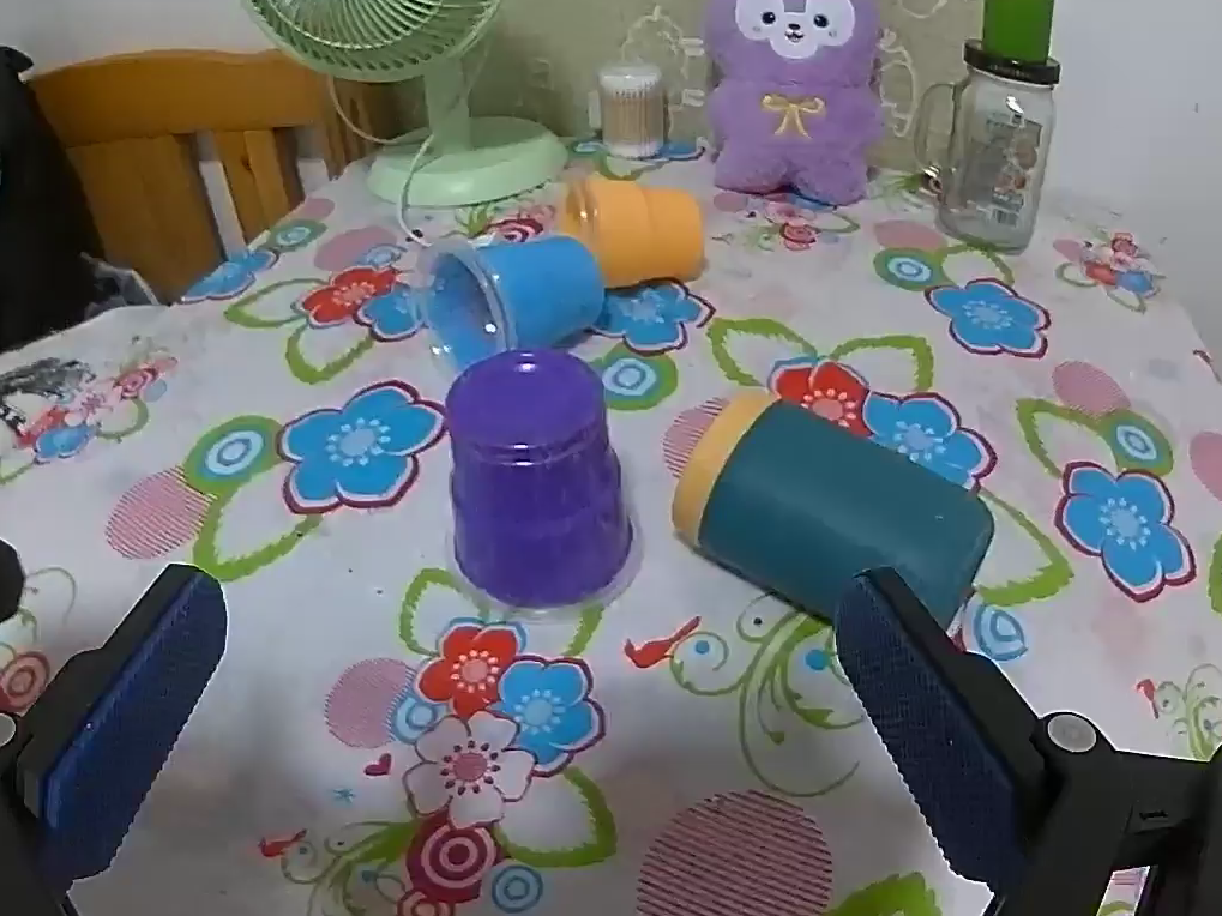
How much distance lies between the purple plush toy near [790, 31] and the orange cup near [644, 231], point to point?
22.6 cm.
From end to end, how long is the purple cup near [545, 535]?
9.2 cm.
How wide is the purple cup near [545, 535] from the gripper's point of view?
5.7 cm.
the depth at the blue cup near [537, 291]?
35.5 cm.
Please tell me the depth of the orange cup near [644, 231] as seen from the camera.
40.6 cm.
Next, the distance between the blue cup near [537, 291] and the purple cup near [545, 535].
14.5 cm.
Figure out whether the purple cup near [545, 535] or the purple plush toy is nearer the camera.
The purple cup.
